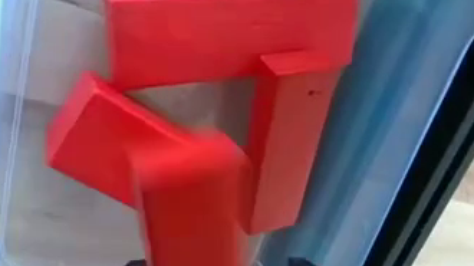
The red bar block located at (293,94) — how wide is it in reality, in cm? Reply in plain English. For the red bar block located at (293,94), the width is 3 cm.
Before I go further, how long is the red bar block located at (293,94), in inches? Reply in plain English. Along its longest axis, the red bar block located at (293,94) measures 3 in.
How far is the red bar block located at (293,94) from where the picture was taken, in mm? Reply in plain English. The distance between the lens and the red bar block located at (293,94) is 163 mm.
